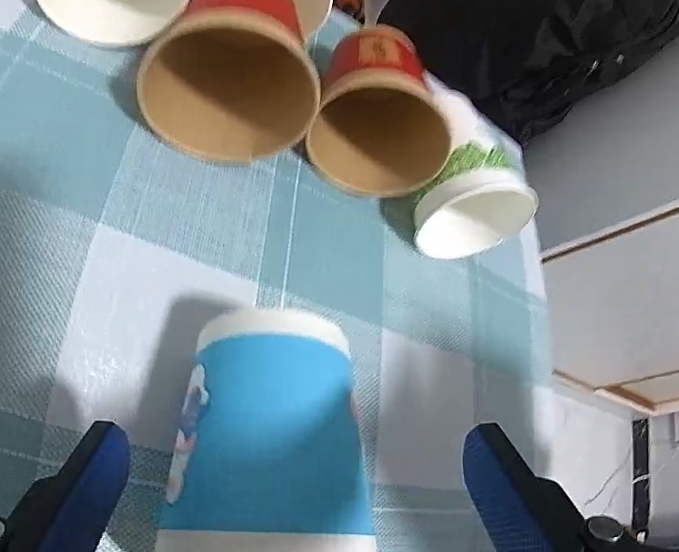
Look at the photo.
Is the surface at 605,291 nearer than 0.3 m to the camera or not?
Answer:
no
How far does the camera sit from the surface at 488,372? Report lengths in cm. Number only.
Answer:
29
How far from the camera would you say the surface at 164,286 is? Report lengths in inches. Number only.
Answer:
7
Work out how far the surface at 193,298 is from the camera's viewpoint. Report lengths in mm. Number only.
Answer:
179
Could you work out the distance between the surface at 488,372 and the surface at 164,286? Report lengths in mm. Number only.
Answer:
203
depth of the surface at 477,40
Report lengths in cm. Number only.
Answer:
47
